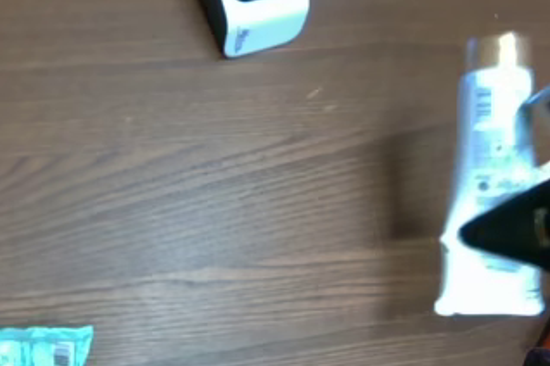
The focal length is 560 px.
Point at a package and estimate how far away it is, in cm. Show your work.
Pixel: (490, 283)
Edges: (489, 38), (489, 313)
Size in pixels = 313 - 38 = 275 px
Actual size ~ 21.6 cm
Depth = focal length * actual size / size in pixels = 560 * 21.6 / 275 = 44.0 cm
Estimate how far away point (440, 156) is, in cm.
58.9
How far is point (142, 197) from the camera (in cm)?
51.9
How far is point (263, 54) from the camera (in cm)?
58.9
